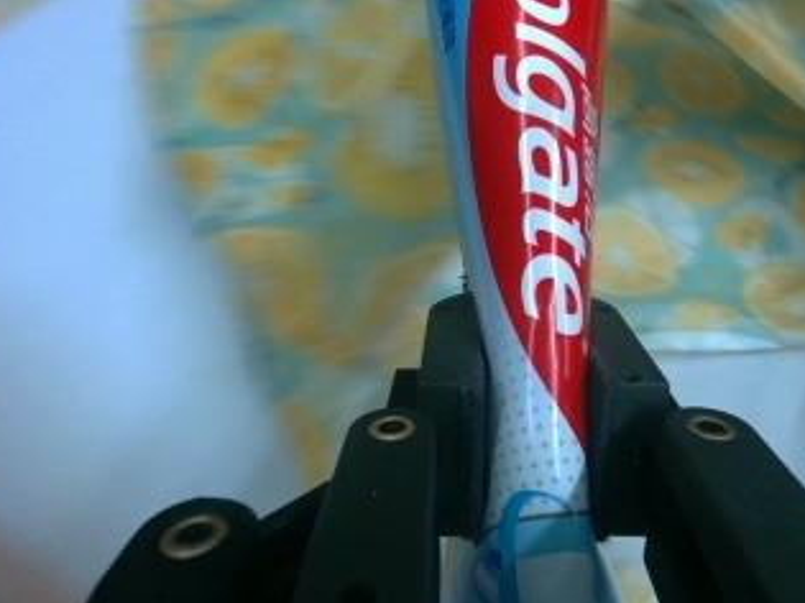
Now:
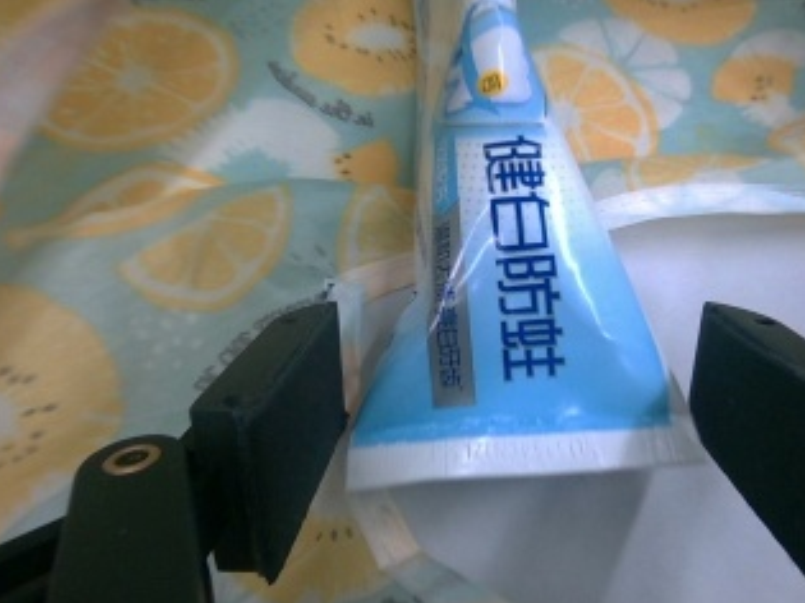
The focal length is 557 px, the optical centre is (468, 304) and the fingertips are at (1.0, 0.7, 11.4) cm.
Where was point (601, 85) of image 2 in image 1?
[642, 236]
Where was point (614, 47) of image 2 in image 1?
[653, 208]
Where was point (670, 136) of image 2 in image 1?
[685, 271]
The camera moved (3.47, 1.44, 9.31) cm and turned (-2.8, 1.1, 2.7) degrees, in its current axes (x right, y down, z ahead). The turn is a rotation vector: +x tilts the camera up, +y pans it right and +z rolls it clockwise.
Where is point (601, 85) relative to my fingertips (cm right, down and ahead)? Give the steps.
Same point in image 1: (642, 236)
Lens distortion: small
With the camera's turn undone = (642, 236) rotated by (2.8, -1.1, -2.7) degrees = (628, 201)
Shift in y = 201 − 85 = 116 px
Pixels from centre = 201 − 304 = -103 px
Depth = (focal length × move down − pixels from centre × move ahead) / shift = (557 × 1.44 − (-103) × 9.31) / 116 = (802.08 − (-958.93)) / 116 = 1761.01 / 116 = 15.2 cm
Right of the camera = (x − centre x) × depth / focal length = (601 − 468) × 15.2 / 557 = 3.6 cm
Down from the camera = (y − centre y) × depth / focal length = (85 − 304) × 15.2 / 557 = -6.0 cm
From the fingertips = (right, down, depth) − fingertips = (3.6, -6.0, 15.2) − (1.0, 0.7, 11.4) = (2.6, -6.7, 3.8) cm
Between the fingers? no
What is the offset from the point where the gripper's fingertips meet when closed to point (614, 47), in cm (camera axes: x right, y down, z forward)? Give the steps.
Same point in image 1: (653, 208)
Lens distortion: small
With the camera's turn undone = (653, 208) rotated by (2.8, -1.1, -2.7) degrees = (638, 172)
Shift in y = 172 − 47 = 125 px
Pixels from centre = 172 − 304 = -132 px
Depth = (focal length × move down − pixels from centre × move ahead) / shift = (557 × 1.44 − (-132) × 9.31) / 125 = (802.08 − (-1228.92)) / 125 = 2031 / 125 = 16.2 cm
Right of the camera = (x − centre x) × depth / focal length = (614 − 468) × 16.2 / 557 = 4.2 cm
Down from the camera = (y − centre y) × depth / focal length = (47 − 304) × 16.2 / 557 = -7.5 cm
From the fingertips = (right, down, depth) − fingertips = (4.2, -7.5, 16.2) − (1.0, 0.7, 11.4) = (3.2, -8.2, 4.8) cm
Between the fingers? no
